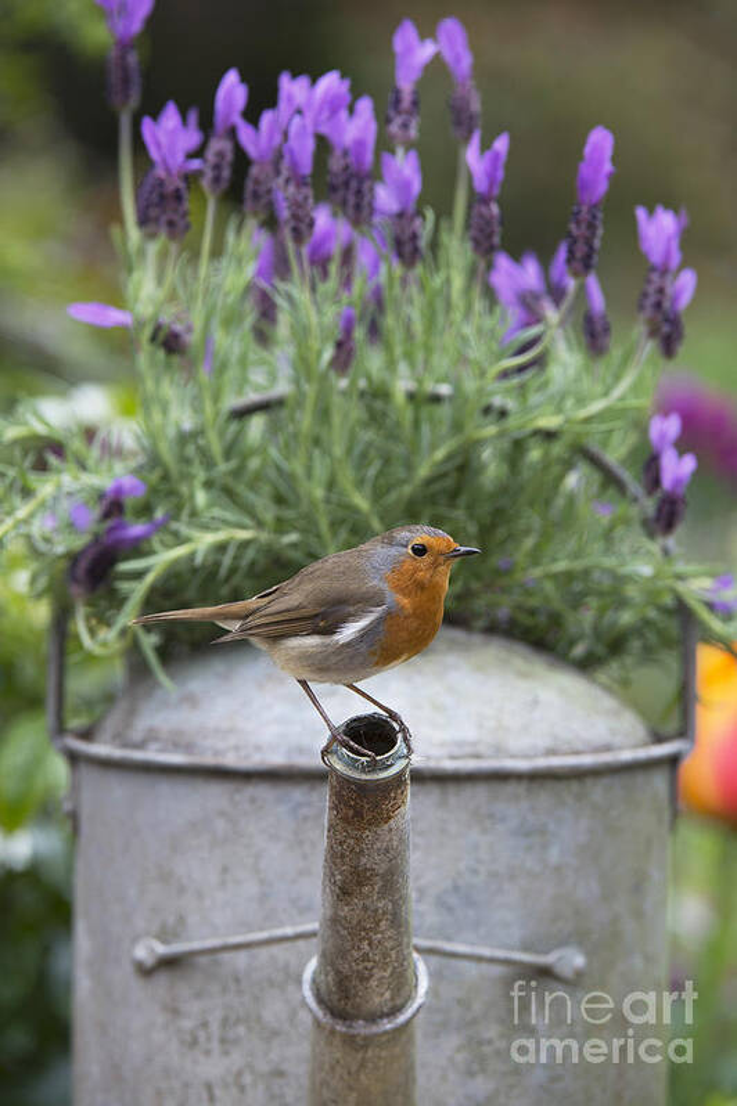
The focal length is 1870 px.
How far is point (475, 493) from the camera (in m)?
0.959
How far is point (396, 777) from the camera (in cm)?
68.6
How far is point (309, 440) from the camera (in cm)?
89.9
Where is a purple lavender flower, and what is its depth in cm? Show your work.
Position in the image: (589, 202)
Edge pixels: (578, 276), (601, 128)
Size in the image = √((601 - 578)² + (276 - 128)²) = 150 px
Real size ≈ 6.9 cm
Depth = focal length · real size / size in the image = 1870 · 6.9 / 150 = 86.0 cm
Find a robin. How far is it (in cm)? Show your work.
Position in the image: (345, 615)
Edge pixels: (135, 623), (478, 551)
Size in the image = √((478 - 135)² + (623 - 551)²) = 350 px
Real size ≈ 12.9 cm
Depth = focal length · real size / size in the image = 1870 · 12.9 / 350 = 68.9 cm
